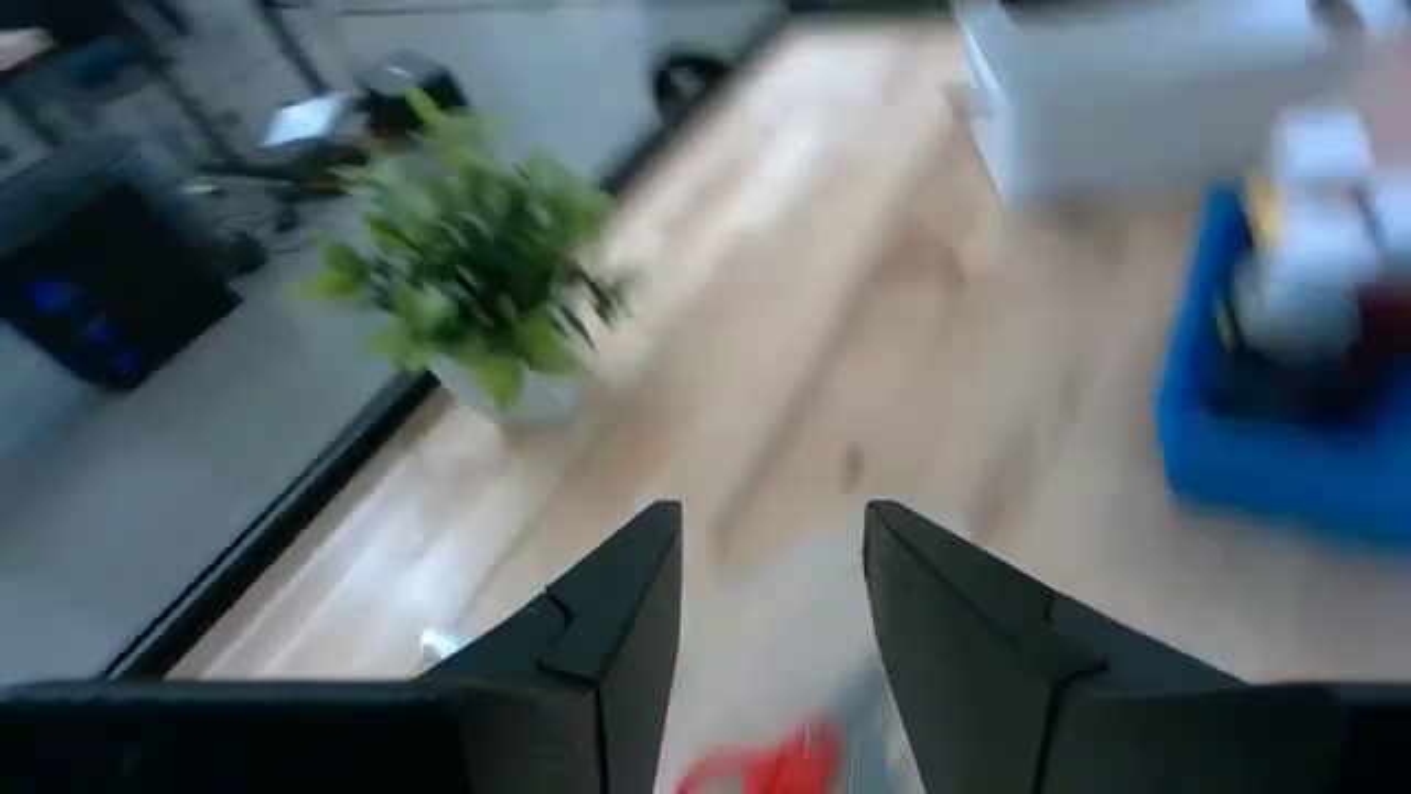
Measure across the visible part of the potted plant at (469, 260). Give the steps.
Actual size: about 13.3 cm
Edges: (359, 202), (584, 320)
Apparent size = sqrt((584 - 359)^2 + (320 - 202)^2) = 254 px
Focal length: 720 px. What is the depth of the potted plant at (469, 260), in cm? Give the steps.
Distance from the camera = focal length * actual size / apparent size = 720 * 13.3 / 254 = 37.7 cm
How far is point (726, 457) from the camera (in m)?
0.373
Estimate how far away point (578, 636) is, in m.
0.065
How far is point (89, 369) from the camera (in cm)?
221.4
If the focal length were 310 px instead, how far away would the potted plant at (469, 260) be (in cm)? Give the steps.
Distance from the camera = focal length * actual size / apparent size = 310 * 13.3 / 254 = 16.2 cm
